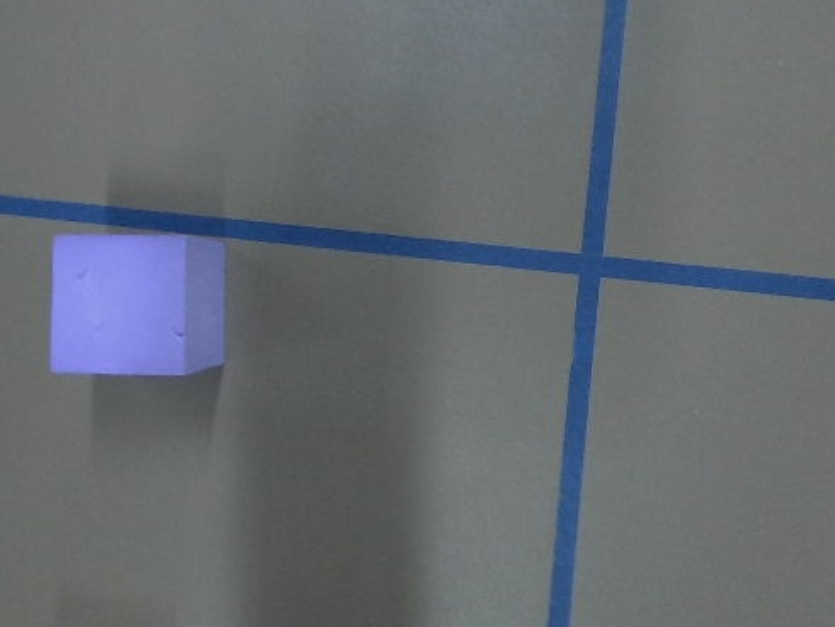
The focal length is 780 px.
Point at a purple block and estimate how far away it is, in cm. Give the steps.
Pixel: (137, 298)
Edge pixels: (53, 305), (222, 305)
Size in the image = 222 - 53 = 169 px
True size ≈ 8.0 cm
Depth = focal length * true size / size in the image = 780 * 8.0 / 169 = 36.9 cm
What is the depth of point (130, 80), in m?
0.425
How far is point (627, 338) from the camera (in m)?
0.383
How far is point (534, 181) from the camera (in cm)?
39.3
